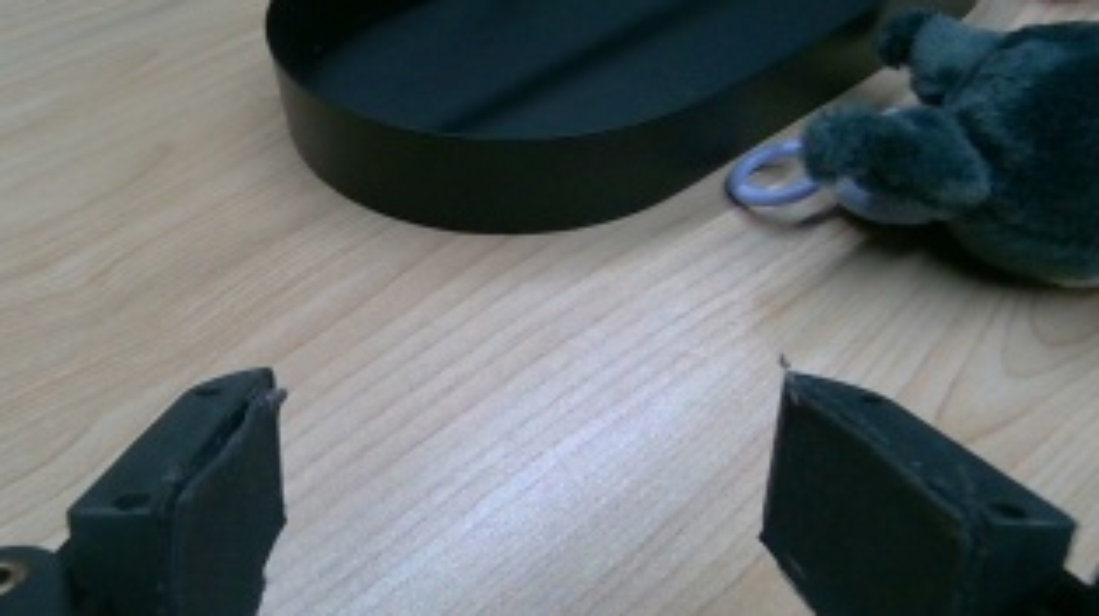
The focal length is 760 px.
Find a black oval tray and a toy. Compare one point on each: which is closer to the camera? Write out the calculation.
Black oval tray: pixel (516, 92), depth ≈ 24.8 cm
Toy: pixel (1037, 155), depth ≈ 16.7 cm
Depths: 16.7 < 24.8
Closer: toy
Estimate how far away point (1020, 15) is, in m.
0.272
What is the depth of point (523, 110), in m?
0.242
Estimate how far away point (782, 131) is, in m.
0.233
